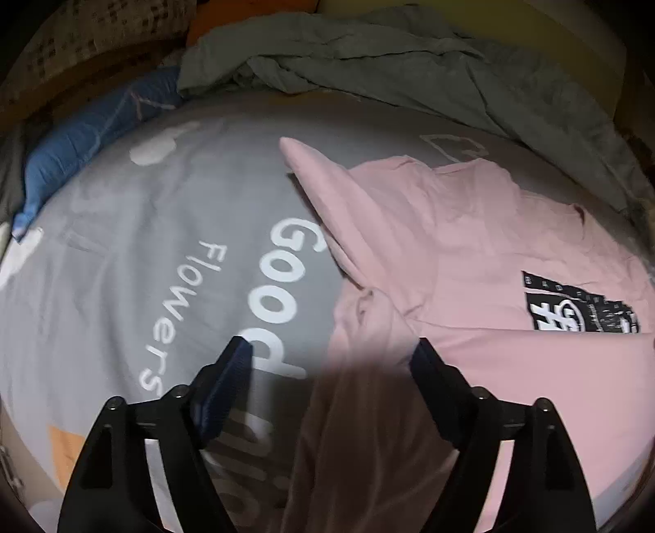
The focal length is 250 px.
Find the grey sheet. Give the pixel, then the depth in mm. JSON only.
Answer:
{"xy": [164, 254], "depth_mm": 141}

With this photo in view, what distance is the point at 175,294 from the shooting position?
0.124m

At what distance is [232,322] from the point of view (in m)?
0.119

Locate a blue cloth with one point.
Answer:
(82, 140)

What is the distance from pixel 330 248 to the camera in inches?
5.83

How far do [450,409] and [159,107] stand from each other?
0.622 metres

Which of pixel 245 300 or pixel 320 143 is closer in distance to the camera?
pixel 245 300

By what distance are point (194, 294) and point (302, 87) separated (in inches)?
18.14

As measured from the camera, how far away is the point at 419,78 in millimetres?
359

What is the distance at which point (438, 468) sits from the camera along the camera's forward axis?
0.074 metres

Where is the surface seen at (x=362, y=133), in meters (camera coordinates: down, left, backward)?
(-0.174, -0.045, -0.275)

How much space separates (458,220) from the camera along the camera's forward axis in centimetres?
16.5

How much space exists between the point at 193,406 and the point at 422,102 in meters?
0.534

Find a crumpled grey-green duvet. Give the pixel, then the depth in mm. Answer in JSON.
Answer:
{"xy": [389, 62], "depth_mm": 372}

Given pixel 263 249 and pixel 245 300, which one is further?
pixel 263 249

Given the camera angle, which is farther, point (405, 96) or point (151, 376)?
point (405, 96)

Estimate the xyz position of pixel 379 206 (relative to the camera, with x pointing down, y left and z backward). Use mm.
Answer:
(-41, -32, -146)

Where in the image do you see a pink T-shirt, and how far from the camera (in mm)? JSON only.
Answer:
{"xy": [471, 254], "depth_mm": 146}

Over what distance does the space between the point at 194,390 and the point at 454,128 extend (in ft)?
1.603

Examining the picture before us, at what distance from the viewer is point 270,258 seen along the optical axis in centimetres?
14.6

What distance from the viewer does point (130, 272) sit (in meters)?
0.129
